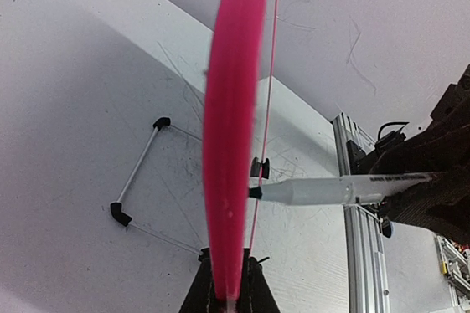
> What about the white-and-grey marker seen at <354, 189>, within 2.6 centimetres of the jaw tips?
no
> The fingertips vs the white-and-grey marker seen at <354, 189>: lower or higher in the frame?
lower
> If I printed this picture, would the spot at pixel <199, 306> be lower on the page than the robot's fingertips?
yes
